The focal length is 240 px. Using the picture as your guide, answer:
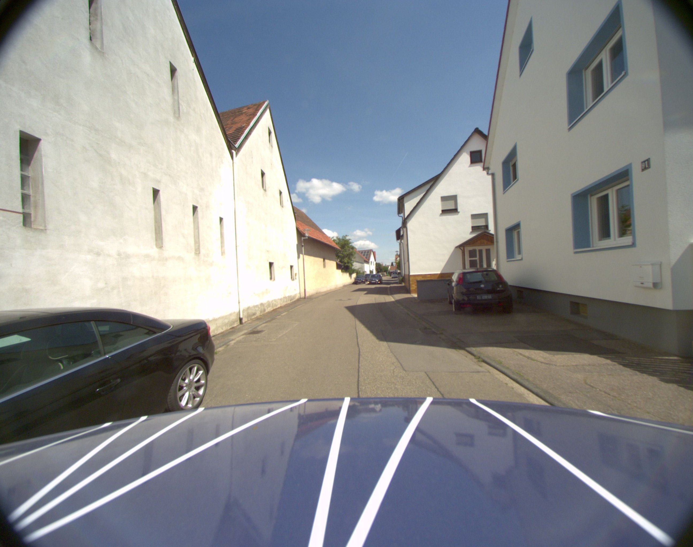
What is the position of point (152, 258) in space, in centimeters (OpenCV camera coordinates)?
(-401, -37, 500)

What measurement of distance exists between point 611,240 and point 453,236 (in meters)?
11.0

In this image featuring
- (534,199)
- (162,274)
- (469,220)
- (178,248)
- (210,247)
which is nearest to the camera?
(162,274)

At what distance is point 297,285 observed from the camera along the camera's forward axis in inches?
662

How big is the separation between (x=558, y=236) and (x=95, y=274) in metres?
9.83

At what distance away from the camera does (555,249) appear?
6471mm

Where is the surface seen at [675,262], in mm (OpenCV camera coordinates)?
(4635, -188, 3440)

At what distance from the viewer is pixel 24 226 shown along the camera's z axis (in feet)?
10.5

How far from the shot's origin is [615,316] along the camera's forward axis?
4.73m

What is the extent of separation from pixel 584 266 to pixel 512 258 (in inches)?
198

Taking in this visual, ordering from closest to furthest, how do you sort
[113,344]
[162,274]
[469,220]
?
[113,344] → [162,274] → [469,220]

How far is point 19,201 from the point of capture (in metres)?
3.19

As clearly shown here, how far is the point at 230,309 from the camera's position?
26.0 feet

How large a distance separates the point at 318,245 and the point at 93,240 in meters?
18.8

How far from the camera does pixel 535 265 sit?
7673 mm

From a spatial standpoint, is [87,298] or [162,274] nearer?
[87,298]

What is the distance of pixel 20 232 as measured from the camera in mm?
3185

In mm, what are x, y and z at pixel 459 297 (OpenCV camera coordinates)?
(3496, 679, 7621)

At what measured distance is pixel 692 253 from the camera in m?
3.40

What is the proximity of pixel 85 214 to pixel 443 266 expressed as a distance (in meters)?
16.0

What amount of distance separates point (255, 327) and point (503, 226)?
10917 millimetres

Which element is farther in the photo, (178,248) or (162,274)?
(178,248)

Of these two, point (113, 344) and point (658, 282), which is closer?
point (113, 344)
